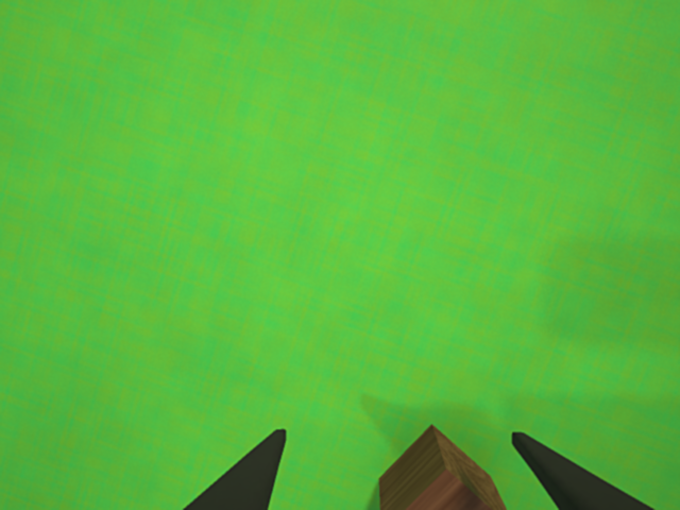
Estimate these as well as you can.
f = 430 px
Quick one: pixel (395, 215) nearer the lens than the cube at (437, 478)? no
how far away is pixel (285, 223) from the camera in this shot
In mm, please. 171 mm
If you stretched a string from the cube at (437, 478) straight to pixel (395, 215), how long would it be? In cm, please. 9 cm
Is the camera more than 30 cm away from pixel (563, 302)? no
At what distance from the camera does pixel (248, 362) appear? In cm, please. 18 cm
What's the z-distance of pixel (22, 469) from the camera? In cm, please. 19 cm
